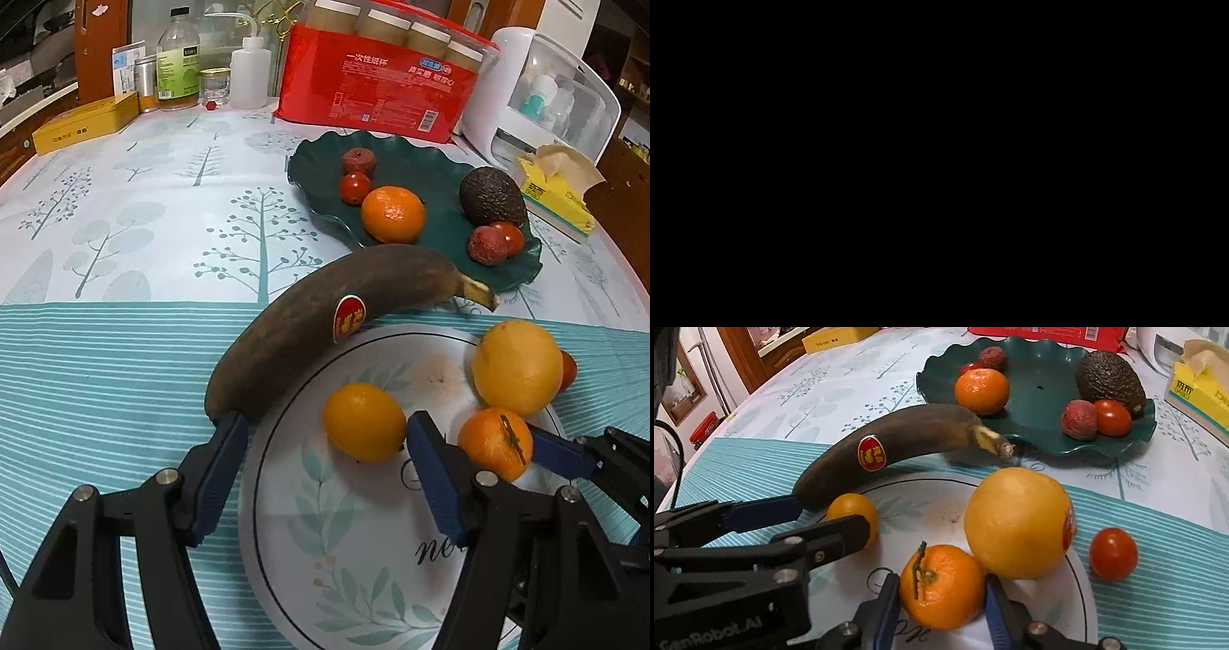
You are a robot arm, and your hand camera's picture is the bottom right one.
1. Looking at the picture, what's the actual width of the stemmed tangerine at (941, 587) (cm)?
approximately 3.8 centimeters
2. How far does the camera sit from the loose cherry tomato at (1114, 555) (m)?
approximately 0.105 meters
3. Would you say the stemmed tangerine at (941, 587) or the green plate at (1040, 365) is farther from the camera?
the green plate
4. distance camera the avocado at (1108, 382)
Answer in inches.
approximately 6.2 inches
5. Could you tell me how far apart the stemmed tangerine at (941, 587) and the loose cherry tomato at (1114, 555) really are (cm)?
approximately 8.7 centimeters
